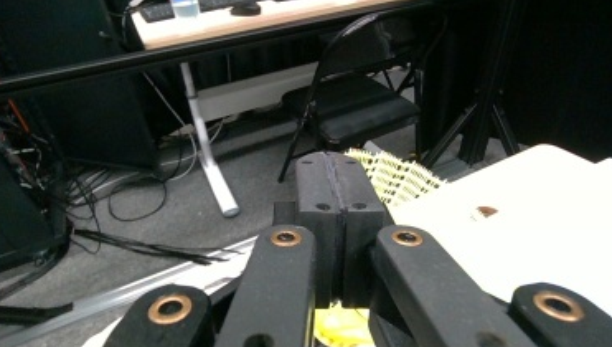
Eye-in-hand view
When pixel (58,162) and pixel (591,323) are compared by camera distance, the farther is pixel (58,162).
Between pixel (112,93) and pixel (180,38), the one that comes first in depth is pixel (180,38).
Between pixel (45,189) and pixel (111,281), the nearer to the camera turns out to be pixel (111,281).
